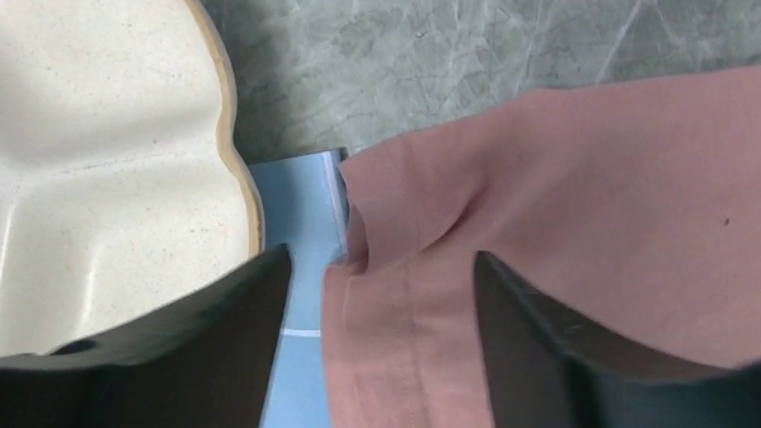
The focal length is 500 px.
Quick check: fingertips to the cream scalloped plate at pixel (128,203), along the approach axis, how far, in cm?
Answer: 4.1 cm ahead.
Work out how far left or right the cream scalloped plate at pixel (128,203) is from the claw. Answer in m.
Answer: Around 0.102 m to the left.
